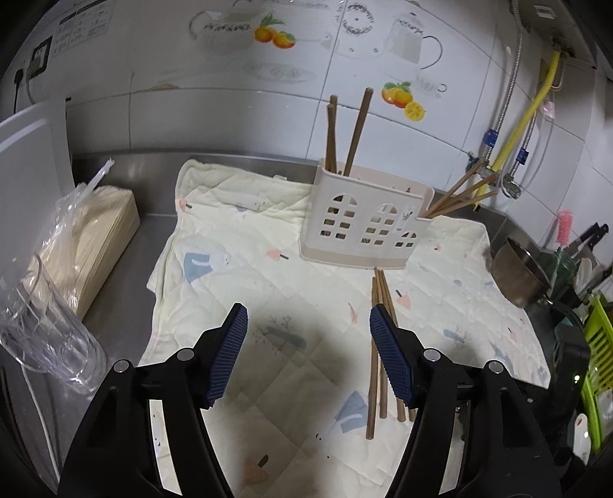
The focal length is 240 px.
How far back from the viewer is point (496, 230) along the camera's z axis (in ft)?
1.838

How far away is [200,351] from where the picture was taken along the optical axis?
7.6 cm

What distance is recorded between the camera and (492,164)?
436 millimetres

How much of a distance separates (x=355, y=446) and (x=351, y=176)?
1.126 ft

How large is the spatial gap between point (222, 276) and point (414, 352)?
0.861 ft

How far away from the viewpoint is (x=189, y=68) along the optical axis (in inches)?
9.87

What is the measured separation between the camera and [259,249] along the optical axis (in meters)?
0.349

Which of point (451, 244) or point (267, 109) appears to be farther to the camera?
point (451, 244)

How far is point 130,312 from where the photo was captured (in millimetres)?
222

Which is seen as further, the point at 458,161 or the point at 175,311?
the point at 458,161

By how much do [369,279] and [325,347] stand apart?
14.7 cm

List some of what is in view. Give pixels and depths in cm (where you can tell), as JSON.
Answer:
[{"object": "green rack", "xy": [597, 344]}, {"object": "metal pot", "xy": [521, 276]}, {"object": "pale quilted cloth", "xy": [237, 276], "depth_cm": 30.0}, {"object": "white slotted utensil holder", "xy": [364, 222], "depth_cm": 31.8}, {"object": "clear glass", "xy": [42, 337]}]

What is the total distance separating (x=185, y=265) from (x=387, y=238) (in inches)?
11.34

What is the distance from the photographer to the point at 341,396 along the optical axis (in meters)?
0.205

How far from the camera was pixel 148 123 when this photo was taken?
291mm

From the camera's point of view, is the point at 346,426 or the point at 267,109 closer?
the point at 346,426

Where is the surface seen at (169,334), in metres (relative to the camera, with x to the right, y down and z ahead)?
(-0.151, 0.094, 0.210)

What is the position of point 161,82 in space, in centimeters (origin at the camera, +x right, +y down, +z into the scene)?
(-23.7, -26.4, 25.2)
